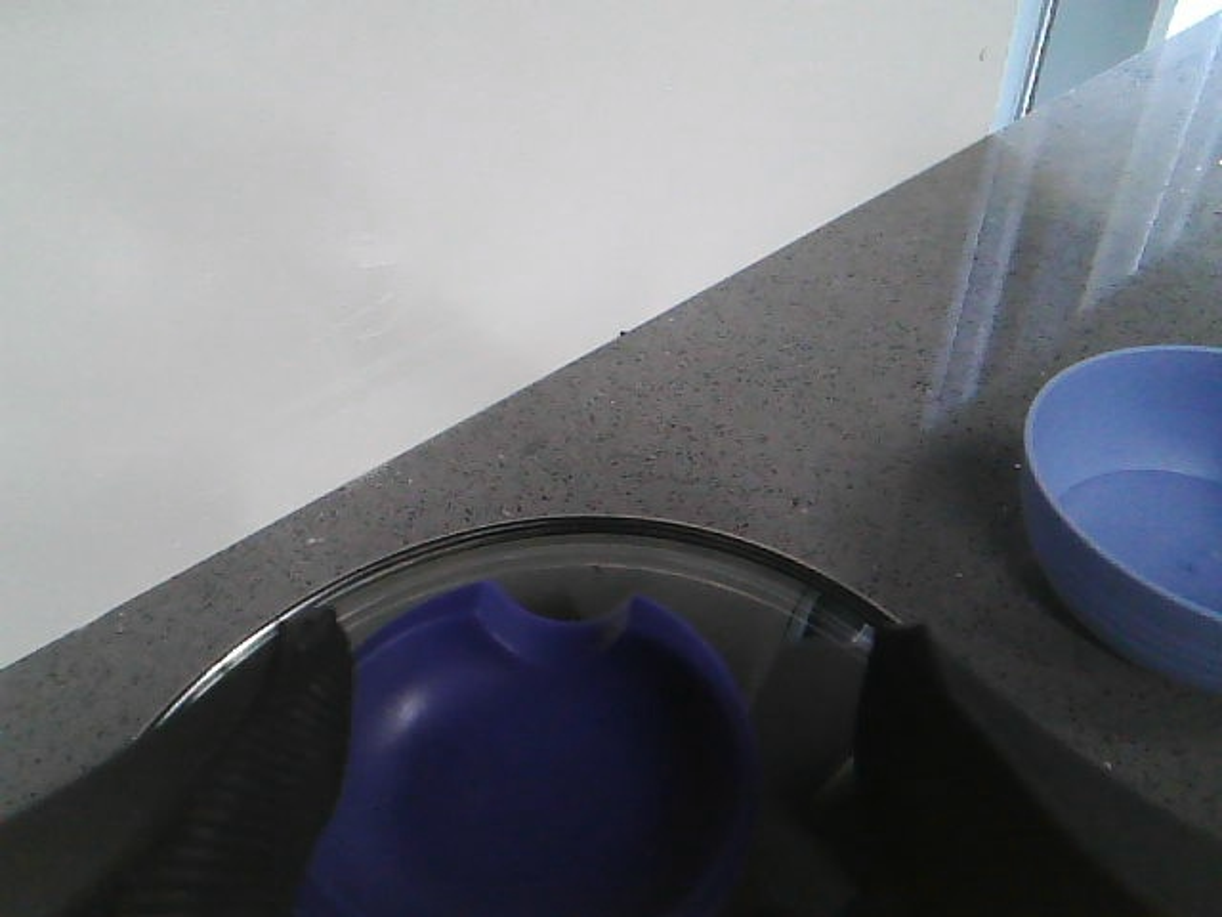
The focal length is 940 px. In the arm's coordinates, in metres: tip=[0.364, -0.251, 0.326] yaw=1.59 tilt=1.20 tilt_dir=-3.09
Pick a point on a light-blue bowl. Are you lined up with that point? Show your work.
Light-blue bowl: pixel (1121, 472)
Going straight down, the gripper lands at: (613, 759)
Error right in the picture: about 0.212 m
Error up in the picture: about 0.223 m
Picture right, in the arm's axes = (cos(yaw), sin(yaw)) = (cos(1.59), sin(1.59)) = (-0.019, 1.000)
Picture up, in the arm's axes = (-sin(yaw), cos(yaw)) = (-1.000, -0.019)
Move = error right * picture right + error up * picture up = 0.212 * (-0.019, 1.000) + 0.223 * (-1.000, -0.019) = (-0.227, 0.208) m
Goal = tip + move = (0.364, -0.251) + (-0.227, 0.208) = (0.137, -0.043) m
Distance to move = sqrt((-0.227)^2 + 0.208^2) = 0.308 m
Lined up (within 0.02 m)? 0.308 >= 0.02, so no
